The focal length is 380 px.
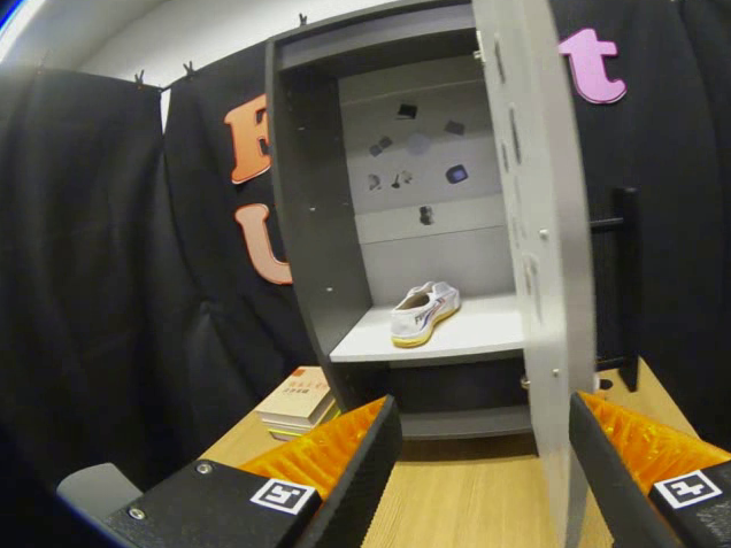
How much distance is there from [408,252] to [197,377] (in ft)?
2.999

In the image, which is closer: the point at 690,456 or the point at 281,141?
the point at 690,456

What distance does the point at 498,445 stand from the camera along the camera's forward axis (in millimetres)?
652

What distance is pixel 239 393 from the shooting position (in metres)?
1.250

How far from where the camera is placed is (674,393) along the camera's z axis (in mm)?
826

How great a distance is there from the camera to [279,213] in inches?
21.87

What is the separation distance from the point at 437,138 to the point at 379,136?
128 millimetres

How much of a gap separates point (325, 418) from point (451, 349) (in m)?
0.422

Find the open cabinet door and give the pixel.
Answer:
[533, 197]

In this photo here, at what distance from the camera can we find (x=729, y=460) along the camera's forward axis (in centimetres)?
5.0

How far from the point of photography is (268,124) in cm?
52.8

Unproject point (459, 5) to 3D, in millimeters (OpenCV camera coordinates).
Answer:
(105, -485, 437)

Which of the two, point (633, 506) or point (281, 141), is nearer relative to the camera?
point (633, 506)

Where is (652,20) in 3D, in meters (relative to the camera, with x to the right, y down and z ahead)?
(0.733, -0.844, 0.585)

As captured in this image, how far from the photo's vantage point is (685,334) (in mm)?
775

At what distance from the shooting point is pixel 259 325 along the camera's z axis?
4.075ft

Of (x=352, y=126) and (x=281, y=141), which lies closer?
(x=281, y=141)

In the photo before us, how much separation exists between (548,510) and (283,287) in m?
0.956

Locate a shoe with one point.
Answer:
(425, 313)
